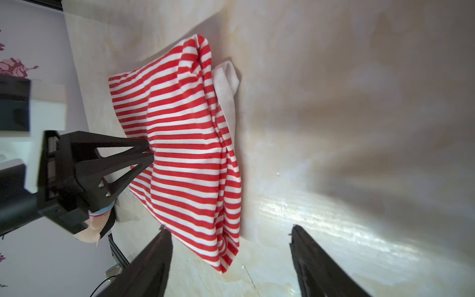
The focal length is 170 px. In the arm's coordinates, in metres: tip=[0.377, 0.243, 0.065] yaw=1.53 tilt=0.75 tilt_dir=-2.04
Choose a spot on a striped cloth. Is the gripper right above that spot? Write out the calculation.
Striped cloth: pixel (167, 108)
Spot straight below the gripper: (276, 201)
Error right in the image ≈ -0.112 m
Error up in the image ≈ 0.069 m
Image right, in the arm's axes = (cos(yaw), sin(yaw)) = (cos(1.53), sin(1.53)) = (0.041, 0.999)
Image up, in the arm's axes = (-sin(yaw), cos(yaw)) = (-0.999, 0.041)
Move = error right · image right + error up · image up = -0.112 · (0.041, 0.999) + 0.069 · (-0.999, 0.041) = (-0.074, -0.109) m
Target = tip + move = (0.377, 0.243) + (-0.074, -0.109) = (0.303, 0.134) m
Length of the move = √((-0.074)² + (-0.109)²) = 0.132 m
Lined up (within 0.02 m)? 0.132 ≥ 0.02, so no
